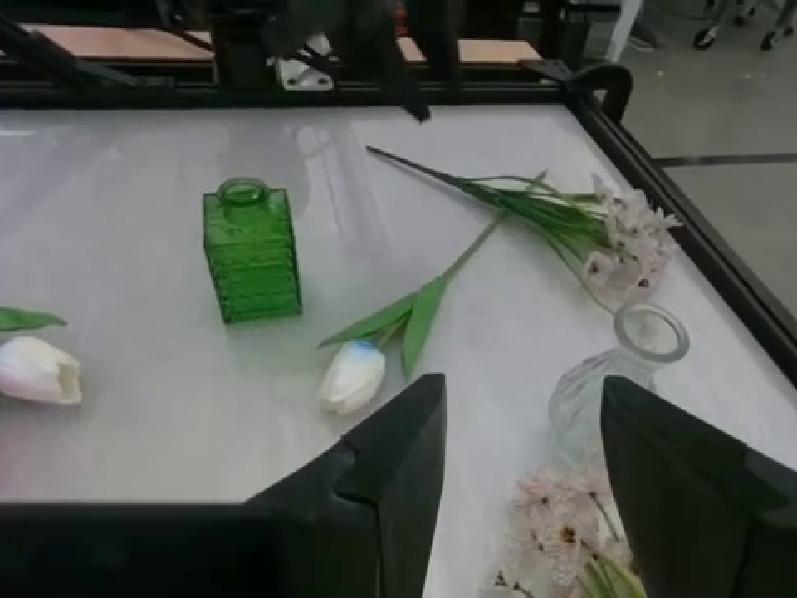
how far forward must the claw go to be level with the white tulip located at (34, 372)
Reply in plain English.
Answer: It's 15 centimeters.
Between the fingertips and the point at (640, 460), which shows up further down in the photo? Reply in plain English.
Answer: In the photo, the point at (640, 460) appears further down.
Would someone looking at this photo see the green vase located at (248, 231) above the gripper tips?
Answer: Yes.
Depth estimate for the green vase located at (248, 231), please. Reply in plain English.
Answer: About 32 centimeters.
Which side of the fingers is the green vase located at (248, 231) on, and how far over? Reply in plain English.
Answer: 15 centimeters to the left.
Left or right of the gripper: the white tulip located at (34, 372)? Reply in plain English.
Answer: From what I can see, left.
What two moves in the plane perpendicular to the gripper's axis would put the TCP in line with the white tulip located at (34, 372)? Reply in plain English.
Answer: Go 24 centimeters to the left and 8 centimeters down.
